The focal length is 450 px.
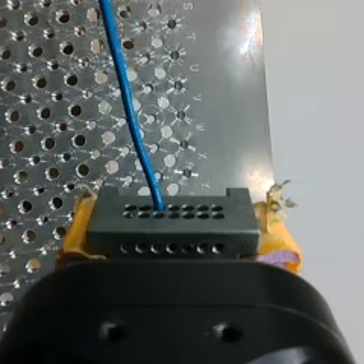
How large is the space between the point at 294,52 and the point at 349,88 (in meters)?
0.050

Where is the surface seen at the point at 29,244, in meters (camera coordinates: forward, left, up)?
(0.309, 0.104, -0.043)

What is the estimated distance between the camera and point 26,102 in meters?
0.309

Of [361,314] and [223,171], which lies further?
[361,314]

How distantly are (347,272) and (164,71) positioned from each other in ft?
0.683

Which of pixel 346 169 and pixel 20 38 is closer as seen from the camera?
pixel 20 38

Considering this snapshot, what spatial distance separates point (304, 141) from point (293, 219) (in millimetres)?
59

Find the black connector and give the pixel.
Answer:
(170, 222)

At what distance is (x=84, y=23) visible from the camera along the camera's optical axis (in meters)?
0.309

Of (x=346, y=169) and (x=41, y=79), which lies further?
(x=346, y=169)

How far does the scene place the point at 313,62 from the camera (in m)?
0.340

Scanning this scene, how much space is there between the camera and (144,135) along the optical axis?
1.046 ft

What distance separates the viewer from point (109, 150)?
316 millimetres

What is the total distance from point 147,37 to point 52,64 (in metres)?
0.068

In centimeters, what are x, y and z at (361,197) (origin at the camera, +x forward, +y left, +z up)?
(35.4, -13.8, -1.2)

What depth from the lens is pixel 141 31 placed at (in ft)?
1.036

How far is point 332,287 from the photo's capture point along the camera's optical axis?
358 mm

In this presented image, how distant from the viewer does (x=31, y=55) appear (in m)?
0.305

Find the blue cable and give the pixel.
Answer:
(129,106)
